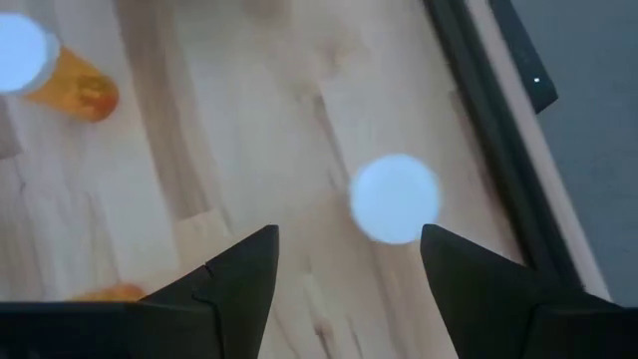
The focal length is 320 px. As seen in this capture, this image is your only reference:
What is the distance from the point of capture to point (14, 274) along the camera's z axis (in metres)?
0.226

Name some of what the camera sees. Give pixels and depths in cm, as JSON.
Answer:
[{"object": "white-capped pill bottle", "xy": [395, 197], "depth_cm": 16.1}]

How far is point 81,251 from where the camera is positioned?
227mm

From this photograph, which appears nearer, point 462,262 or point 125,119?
point 462,262

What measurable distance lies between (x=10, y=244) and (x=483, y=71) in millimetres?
354

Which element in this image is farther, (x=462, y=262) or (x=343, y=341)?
(x=343, y=341)

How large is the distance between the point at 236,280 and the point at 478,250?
0.060m

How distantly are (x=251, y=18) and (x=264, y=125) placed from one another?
0.281 ft

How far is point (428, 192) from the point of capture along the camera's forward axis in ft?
0.527

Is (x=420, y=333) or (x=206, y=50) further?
(x=206, y=50)

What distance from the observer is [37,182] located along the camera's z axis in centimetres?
23.5

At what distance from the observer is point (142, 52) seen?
246mm

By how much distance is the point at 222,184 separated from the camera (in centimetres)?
23.1

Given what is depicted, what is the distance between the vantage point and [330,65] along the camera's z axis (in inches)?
9.48

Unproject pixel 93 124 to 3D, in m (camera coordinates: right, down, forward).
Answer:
(-0.170, -0.043, 0.239)

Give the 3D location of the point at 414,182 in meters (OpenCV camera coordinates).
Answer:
(0.046, 0.001, 0.161)

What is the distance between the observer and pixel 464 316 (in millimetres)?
79

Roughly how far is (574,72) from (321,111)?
1.269 m
